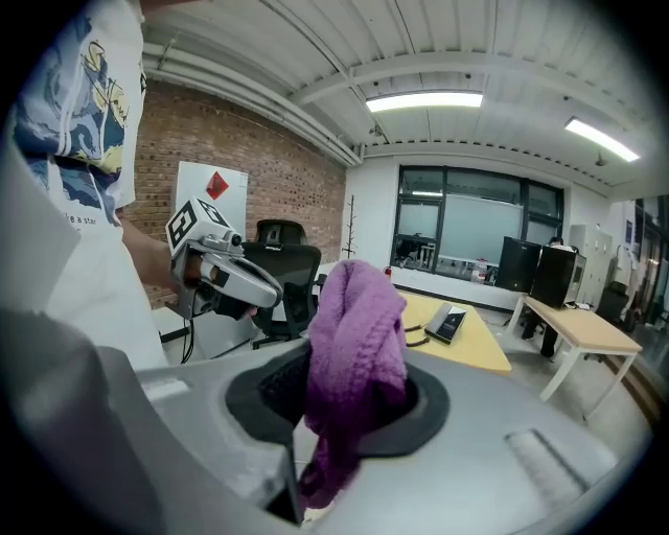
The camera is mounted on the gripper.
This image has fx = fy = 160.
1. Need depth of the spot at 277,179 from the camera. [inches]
roughly 72.4 inches
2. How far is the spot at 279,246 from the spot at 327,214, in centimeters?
roughly 225.2 centimeters
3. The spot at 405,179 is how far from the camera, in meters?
roughly 2.898 meters
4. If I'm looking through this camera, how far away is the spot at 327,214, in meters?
roughly 2.897 meters
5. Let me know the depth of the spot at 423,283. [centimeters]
roughly 277.4 centimeters
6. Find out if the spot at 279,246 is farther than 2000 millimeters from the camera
nope
